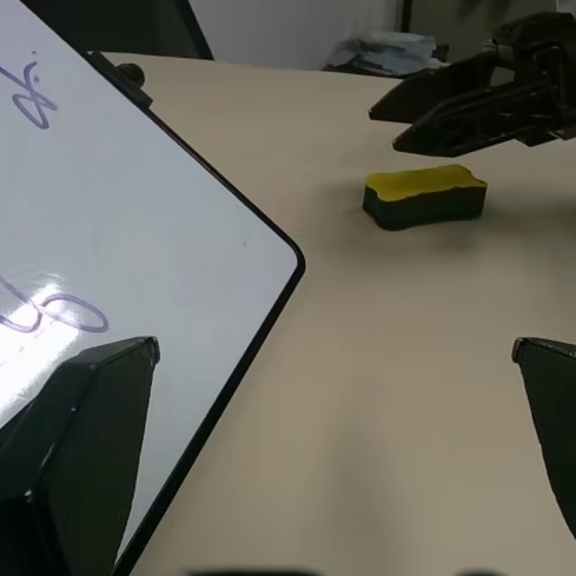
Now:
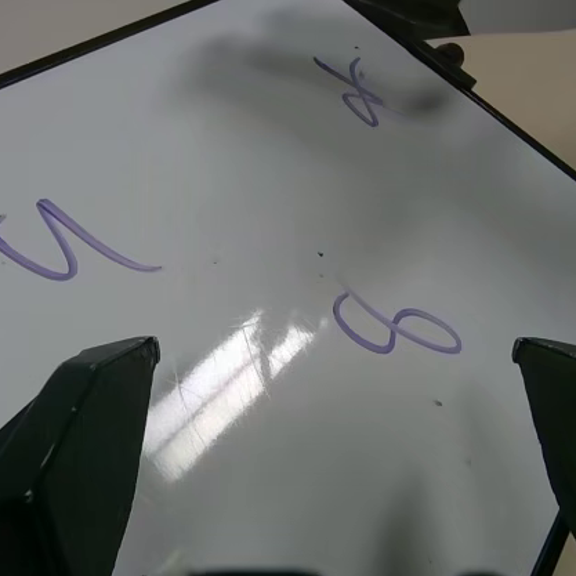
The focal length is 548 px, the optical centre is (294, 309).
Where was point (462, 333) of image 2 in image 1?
[108, 315]
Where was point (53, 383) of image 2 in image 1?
on the gripper
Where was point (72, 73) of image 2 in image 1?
out of view
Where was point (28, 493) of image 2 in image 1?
on the gripper
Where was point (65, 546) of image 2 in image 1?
on the gripper
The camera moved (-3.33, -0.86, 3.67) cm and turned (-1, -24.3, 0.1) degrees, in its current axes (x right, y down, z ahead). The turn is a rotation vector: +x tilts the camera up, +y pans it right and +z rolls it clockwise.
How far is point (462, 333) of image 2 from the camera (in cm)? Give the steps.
In image 1: (108, 315)
Lens distortion: small
With the camera's turn undone = (108, 315) rotated by (1, 24.3, -0.1) degrees = (347, 305)
Shift in x = 347 - 462 = -115 px
Pixels from centre = 347 - 294 = 53 px
Depth = (focal length · move right - pixels from centre · move ahead) / shift = (548 · (-3.33) - 53 · 3.67) / (-115) = (-1824.84 - 194.51) / (-115) = -2019.35 / (-115) = 17.6 cm
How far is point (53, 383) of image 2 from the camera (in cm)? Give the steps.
In image 1: it moves with the camera, so can't triangulate
Depth ≈ 7.4 cm
